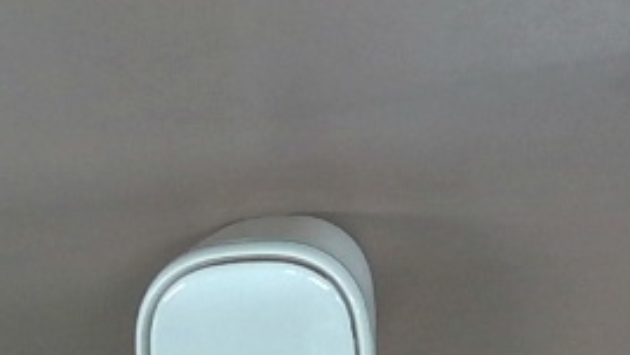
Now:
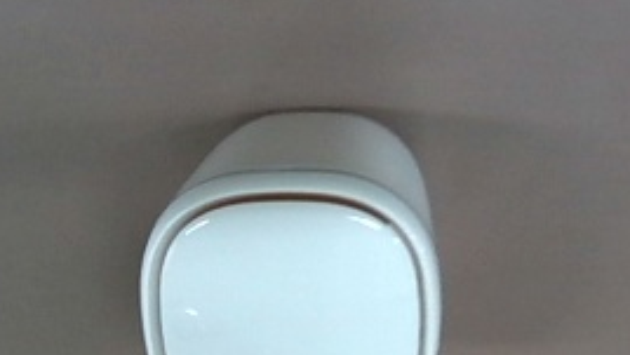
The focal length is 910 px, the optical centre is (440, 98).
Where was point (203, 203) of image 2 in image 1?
[182, 268]
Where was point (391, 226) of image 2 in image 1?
[332, 283]
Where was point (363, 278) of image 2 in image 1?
[308, 322]
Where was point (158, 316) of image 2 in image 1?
out of view
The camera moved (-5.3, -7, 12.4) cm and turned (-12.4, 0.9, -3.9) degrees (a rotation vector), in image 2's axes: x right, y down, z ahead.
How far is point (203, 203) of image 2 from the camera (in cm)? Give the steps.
Match in image 1: (182, 268)
Lens distortion: small
Without the rotation = (182, 268) rotated by (12.4, -0.9, 3.9) degrees = (166, 51)
Parallax in y = 51 - 203 = -152 px
Pixels from centre = 51 - 98 = -47 px
Depth = (focal length * move down - pixels from centre * move ahead) / parallax = (910 * (-7) - (-47) * 12.4) / (-152) = (-6370 - (-582.8)) / (-152) = -5787.2 / (-152) = 38.1 cm
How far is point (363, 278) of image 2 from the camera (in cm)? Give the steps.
Match in image 1: (308, 322)
Lens distortion: small
Without the rotation = (308, 322) rotated by (12.4, -0.9, 3.9) degrees = (289, 111)
Parallax in y = 111 - 278 = -167 px
Pixels from centre = 111 - 98 = 13 px
Depth = (focal length * move down - pixels from centre * move ahead) / parallax = (910 * (-7) - 13 * 12.4) / (-167) = (-6370 - 161.2) / (-167) = -6531.2 / (-167) = 39.1 cm
